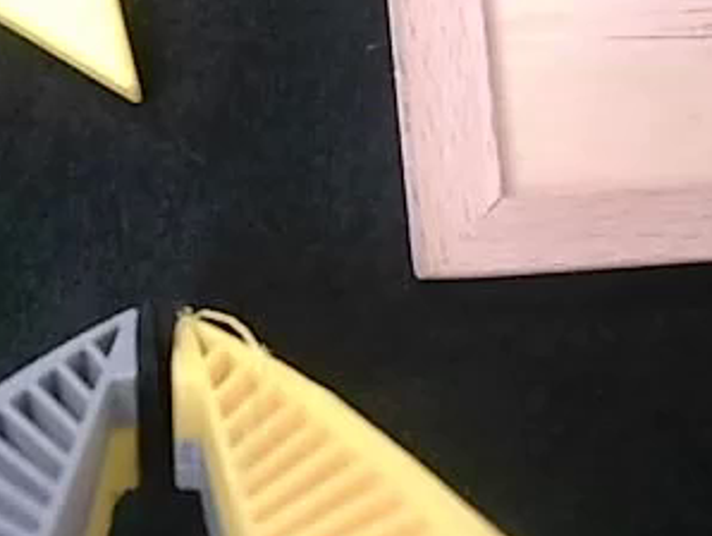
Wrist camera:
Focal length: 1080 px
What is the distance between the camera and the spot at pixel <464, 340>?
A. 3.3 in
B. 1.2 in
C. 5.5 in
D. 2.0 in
C. 5.5 in
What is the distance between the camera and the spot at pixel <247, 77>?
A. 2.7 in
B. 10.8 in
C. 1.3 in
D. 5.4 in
D. 5.4 in
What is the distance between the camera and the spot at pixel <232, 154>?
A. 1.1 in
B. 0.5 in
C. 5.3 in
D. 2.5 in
C. 5.3 in
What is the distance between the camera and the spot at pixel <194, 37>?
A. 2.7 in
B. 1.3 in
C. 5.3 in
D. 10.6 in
C. 5.3 in
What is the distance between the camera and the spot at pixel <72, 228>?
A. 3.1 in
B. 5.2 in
B. 5.2 in
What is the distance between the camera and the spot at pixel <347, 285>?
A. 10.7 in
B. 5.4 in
B. 5.4 in
